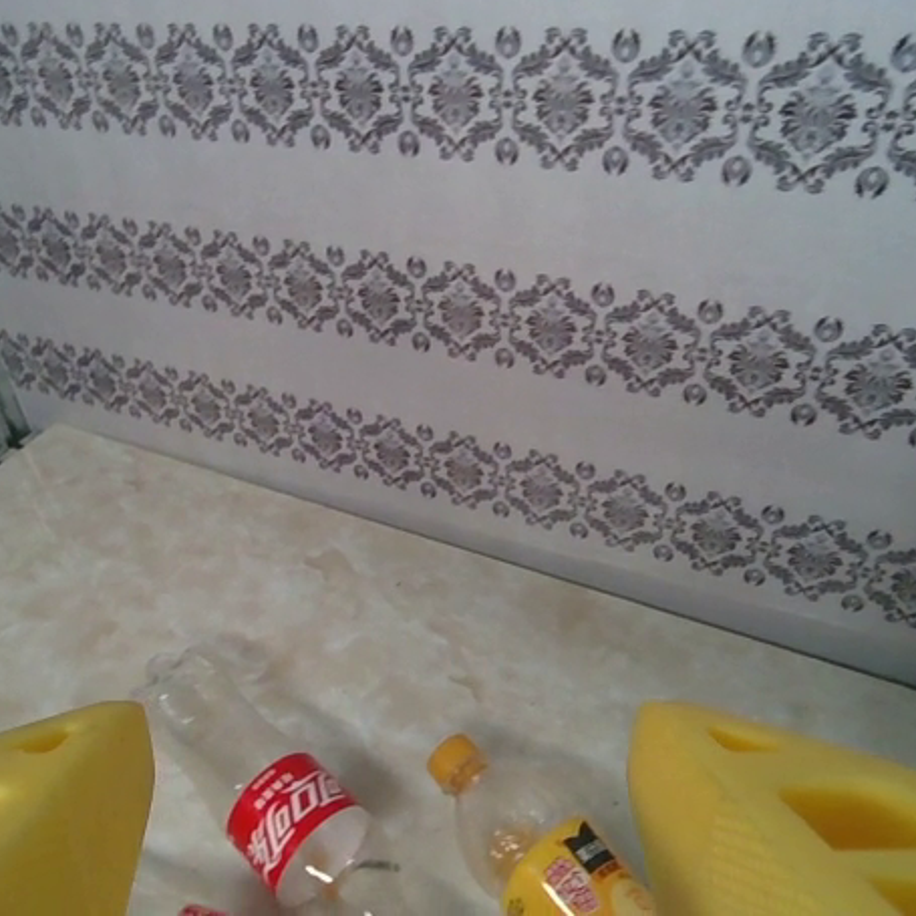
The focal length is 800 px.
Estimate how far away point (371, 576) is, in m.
0.611
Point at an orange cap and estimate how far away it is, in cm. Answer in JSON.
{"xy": [455, 764], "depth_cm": 44.0}
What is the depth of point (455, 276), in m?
0.500
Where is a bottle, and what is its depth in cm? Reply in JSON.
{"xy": [286, 814], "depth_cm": 40.5}
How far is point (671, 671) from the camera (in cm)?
52.3
